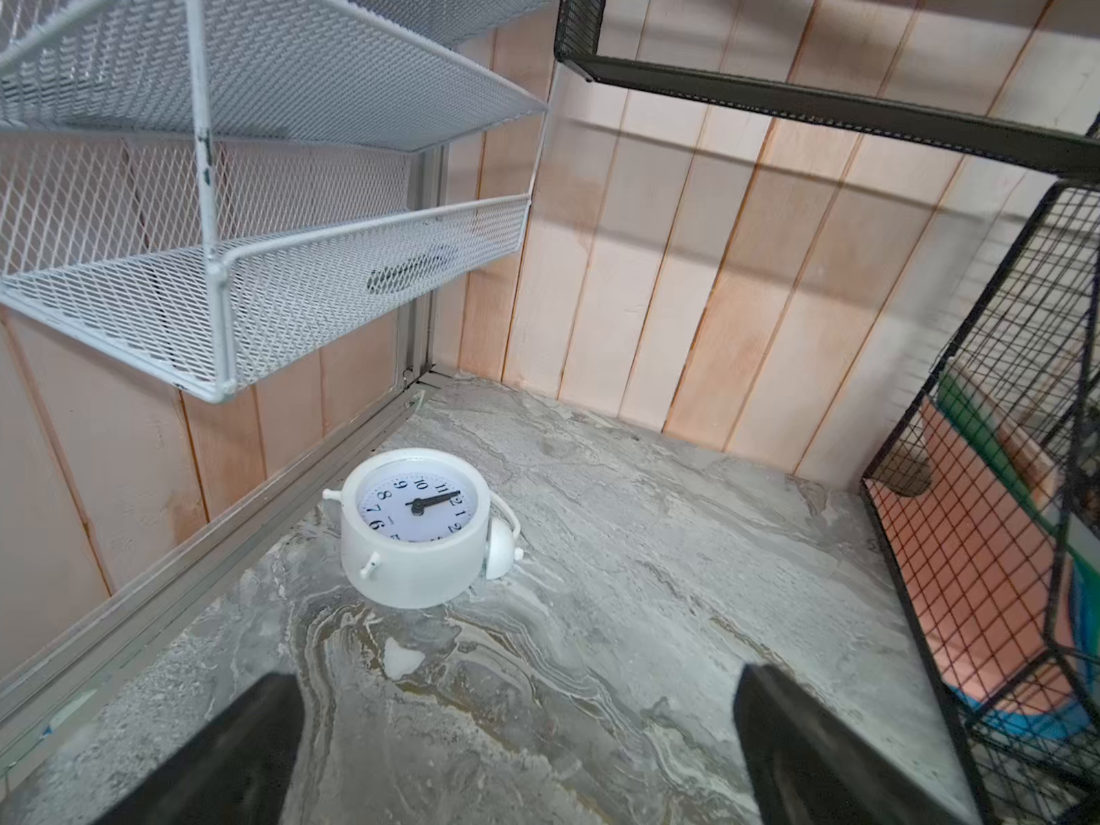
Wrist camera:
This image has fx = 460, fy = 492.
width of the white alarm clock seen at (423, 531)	0.089m.
